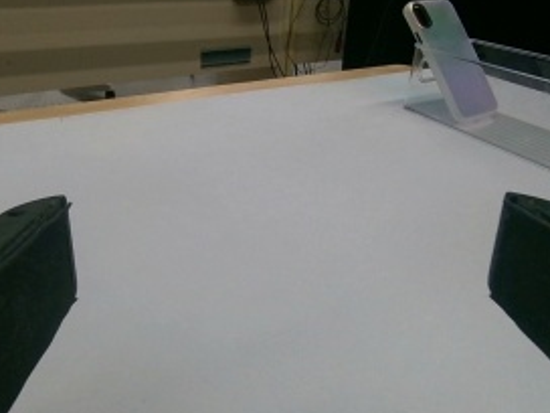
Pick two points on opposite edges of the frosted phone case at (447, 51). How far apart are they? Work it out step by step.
Actual size ~ 14.7 cm
Edge pixels: (423, 0), (480, 119)
Size in the image = sqrt((480 - 423)**2 + (119 - 0)**2) = 132 px
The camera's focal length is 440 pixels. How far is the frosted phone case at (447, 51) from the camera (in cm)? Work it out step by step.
Distance = focal length * actual size / size in the image = 440 * 14.7 / 132 = 49.0 cm
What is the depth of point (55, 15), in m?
1.311
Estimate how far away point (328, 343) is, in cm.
20.9
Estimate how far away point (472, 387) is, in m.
0.190
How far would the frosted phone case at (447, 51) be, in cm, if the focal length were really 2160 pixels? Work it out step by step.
Distance = focal length * actual size / size in the image = 2160 * 14.7 / 132 = 240.5 cm
